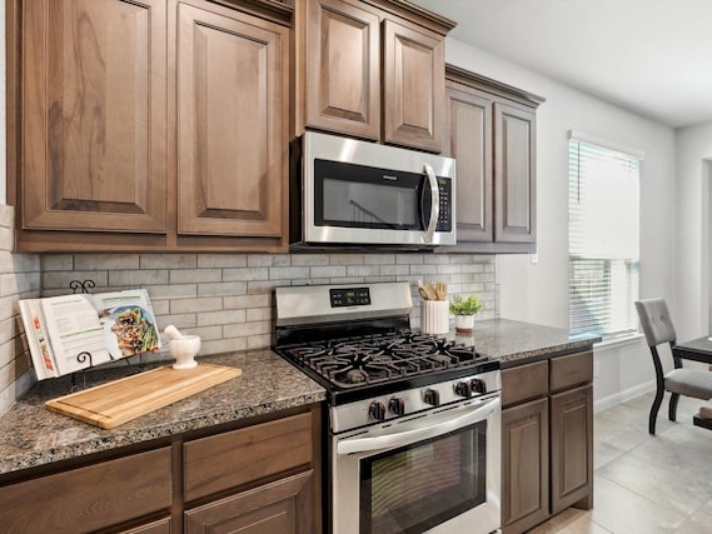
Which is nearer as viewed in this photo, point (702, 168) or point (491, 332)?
point (491, 332)

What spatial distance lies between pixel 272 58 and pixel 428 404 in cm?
145

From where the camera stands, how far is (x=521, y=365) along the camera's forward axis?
177 centimetres

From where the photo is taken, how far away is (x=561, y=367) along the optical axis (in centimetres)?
192

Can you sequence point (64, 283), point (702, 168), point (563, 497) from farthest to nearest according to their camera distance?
point (702, 168)
point (563, 497)
point (64, 283)

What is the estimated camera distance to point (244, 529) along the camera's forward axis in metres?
1.14

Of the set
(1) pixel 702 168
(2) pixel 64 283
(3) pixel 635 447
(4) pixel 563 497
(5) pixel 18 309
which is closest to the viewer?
(5) pixel 18 309

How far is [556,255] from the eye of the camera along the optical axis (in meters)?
3.08

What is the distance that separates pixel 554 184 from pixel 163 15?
2827 millimetres

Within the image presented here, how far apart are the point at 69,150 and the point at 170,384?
78cm

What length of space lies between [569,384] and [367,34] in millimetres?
1911

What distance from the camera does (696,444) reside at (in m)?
2.84

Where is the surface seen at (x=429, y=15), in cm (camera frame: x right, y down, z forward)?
(34, -117, 183)

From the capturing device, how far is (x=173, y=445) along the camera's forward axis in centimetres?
103

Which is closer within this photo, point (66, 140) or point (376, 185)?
point (66, 140)

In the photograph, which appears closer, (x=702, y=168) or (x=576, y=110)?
(x=576, y=110)

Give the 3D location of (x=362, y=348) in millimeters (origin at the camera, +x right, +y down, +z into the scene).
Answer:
(26, 368, 1764)

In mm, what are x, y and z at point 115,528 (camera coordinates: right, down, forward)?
(-602, 654, 960)

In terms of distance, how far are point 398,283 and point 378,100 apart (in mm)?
945

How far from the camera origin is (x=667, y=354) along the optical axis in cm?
419

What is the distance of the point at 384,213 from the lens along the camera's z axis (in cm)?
168

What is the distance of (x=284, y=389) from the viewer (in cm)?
126

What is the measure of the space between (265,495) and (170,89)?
1.36 meters
